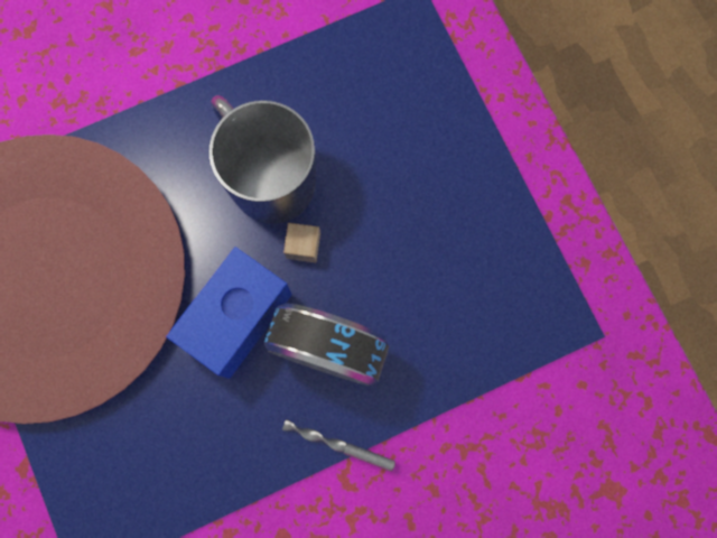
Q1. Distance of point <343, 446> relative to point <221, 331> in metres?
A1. Approximately 0.126 meters.

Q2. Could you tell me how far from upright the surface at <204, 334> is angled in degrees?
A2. Approximately 90°.

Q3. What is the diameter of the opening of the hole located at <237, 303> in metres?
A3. Approximately 0.023 meters.

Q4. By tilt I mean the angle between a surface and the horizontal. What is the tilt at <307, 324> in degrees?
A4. Approximately 20°.

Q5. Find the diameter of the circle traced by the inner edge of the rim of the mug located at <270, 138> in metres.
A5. Approximately 0.070 meters.

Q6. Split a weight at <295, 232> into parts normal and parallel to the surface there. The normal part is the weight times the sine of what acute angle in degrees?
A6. Approximately 90°.

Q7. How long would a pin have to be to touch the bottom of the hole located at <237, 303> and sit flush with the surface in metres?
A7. Approximately 0.005 meters.

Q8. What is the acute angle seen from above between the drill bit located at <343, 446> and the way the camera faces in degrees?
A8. Approximately 71°.

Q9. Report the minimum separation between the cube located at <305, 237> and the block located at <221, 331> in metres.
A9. Approximately 0.020 meters.

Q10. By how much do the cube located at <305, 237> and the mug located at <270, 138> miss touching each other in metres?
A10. Approximately 0.006 meters.

